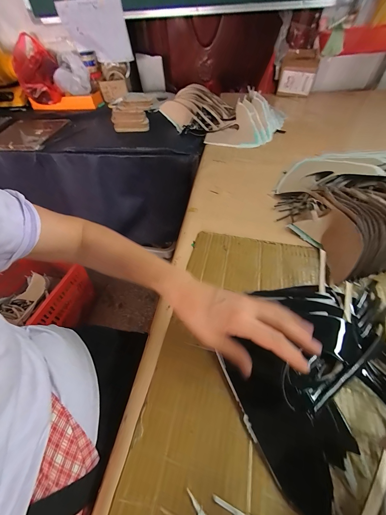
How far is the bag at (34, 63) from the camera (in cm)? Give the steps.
Edge pixels: (29, 33), (41, 104)
Physical size ~ 33.4 cm
Size in pixels = sqrt((41 - 29)**2 + (104 - 33)**2) = 72 px
Focal length ~ 220 px
Distance from the camera = focal length * physical size / size in pixels = 220 * 33.4 / 72 = 102.1 cm
